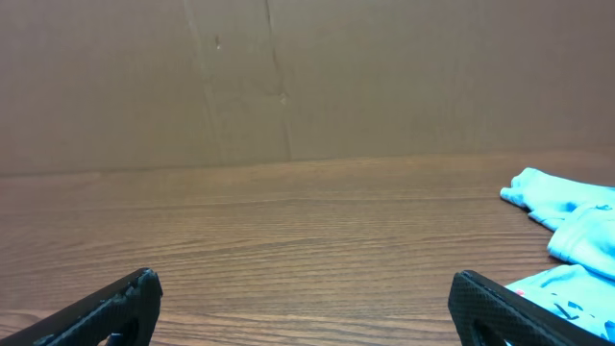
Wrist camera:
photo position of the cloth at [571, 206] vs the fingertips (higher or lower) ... higher
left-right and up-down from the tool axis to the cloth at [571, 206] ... right 0.33 meters and down 0.13 meters
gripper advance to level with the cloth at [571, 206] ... 0.26 meters
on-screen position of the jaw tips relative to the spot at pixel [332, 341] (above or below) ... above
